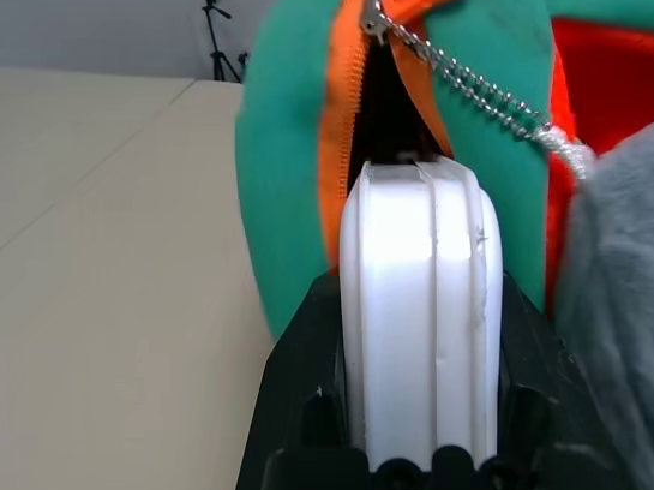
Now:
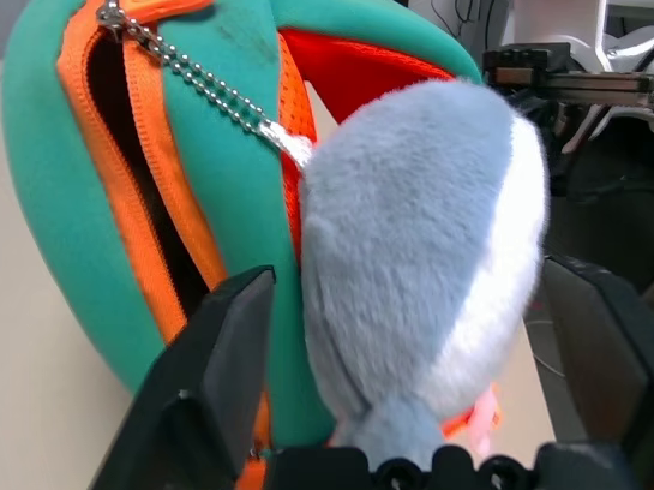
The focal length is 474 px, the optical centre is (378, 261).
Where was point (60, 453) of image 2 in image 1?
[221, 447]
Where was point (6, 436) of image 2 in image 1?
[177, 423]
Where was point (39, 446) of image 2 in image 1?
[203, 437]
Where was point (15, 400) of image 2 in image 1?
[184, 389]
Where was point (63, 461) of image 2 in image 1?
[223, 456]
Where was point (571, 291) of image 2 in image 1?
on the gripper
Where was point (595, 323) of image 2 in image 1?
on the gripper
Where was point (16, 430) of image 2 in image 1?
[185, 418]
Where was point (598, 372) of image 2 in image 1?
on the gripper
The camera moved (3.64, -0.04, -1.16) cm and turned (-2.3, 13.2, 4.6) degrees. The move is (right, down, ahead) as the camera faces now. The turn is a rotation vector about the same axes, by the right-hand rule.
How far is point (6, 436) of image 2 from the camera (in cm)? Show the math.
Same point in image 1: (177, 423)
Lens distortion: too large to triangulate
Estimated depth ≈ 26.8 cm
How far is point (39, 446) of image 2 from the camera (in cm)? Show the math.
Same point in image 1: (203, 437)
Lens distortion: too large to triangulate
Estimated depth ≈ 26.7 cm
